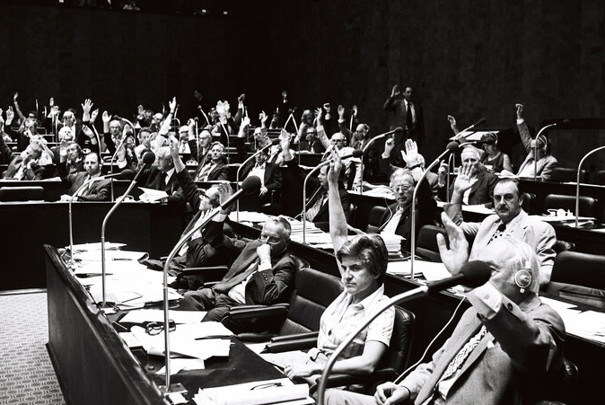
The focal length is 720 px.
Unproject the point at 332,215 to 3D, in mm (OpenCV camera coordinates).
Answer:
(156, 65, 3718)

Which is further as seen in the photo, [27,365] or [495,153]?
[495,153]

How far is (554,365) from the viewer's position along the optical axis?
211 cm

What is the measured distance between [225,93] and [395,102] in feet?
23.3

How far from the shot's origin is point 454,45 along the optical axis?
41.2ft

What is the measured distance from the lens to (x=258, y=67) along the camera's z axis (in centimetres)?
1940

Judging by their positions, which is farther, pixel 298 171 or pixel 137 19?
pixel 137 19

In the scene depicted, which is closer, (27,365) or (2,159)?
(27,365)

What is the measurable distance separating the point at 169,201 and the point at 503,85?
666cm

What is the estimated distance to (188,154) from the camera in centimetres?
1182

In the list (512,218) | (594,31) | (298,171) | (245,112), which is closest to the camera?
(512,218)

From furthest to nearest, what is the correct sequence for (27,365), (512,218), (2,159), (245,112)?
(245,112) > (2,159) > (27,365) > (512,218)

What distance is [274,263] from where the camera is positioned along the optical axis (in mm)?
4045

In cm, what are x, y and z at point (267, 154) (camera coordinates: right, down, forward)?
(-48, -65, 991)

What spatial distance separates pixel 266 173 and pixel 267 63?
38.2 ft

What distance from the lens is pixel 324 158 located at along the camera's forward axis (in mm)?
8673

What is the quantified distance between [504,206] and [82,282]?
2340 millimetres

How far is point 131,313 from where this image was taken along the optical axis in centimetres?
317

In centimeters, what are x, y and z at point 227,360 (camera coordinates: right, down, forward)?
(-27, 56, 255)

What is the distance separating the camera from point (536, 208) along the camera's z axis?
6.93 metres

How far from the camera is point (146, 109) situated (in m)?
18.2

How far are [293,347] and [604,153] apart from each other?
8.30m

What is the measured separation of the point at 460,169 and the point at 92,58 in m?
13.9
